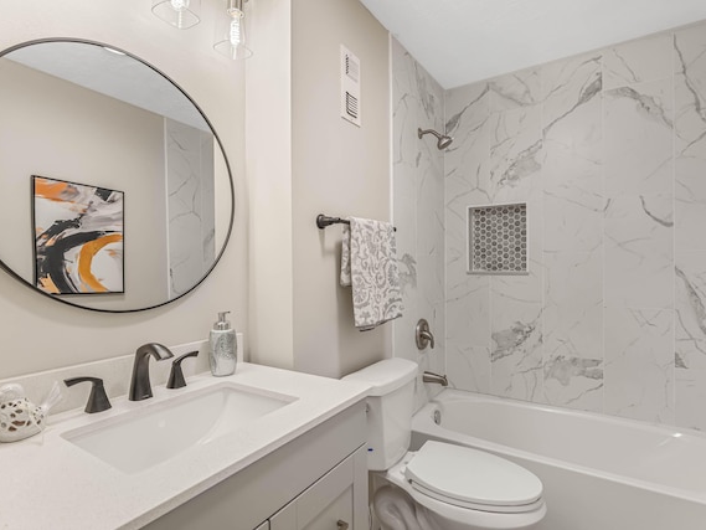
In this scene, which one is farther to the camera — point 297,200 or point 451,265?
point 451,265

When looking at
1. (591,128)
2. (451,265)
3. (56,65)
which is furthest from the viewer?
(451,265)

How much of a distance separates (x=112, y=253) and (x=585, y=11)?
228 cm

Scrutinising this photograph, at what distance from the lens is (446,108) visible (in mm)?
2656

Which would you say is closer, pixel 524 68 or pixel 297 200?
pixel 297 200

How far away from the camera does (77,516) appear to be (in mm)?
549

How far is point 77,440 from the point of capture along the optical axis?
87cm

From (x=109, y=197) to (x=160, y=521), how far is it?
2.78ft

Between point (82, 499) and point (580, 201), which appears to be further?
point (580, 201)

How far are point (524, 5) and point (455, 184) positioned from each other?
1.06 m

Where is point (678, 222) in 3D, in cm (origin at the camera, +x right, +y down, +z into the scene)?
(168, -22, 200)

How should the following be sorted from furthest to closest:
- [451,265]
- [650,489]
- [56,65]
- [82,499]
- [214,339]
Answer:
[451,265] → [650,489] → [214,339] → [56,65] → [82,499]

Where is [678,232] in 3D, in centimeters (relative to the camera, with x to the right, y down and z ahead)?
(168, -17, 200)

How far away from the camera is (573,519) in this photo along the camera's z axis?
1615 mm

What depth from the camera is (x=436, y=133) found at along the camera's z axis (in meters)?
2.30

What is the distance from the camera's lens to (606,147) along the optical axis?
2163mm

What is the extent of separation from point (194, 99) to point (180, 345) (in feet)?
2.71

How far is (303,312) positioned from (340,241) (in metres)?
0.36

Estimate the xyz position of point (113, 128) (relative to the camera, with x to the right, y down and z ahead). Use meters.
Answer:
(-0.68, -0.39, 1.09)

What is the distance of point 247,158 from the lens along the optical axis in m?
1.50

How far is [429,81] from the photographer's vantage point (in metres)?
2.45

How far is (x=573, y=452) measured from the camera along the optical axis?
2167 millimetres

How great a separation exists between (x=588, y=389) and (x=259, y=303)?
1954 mm
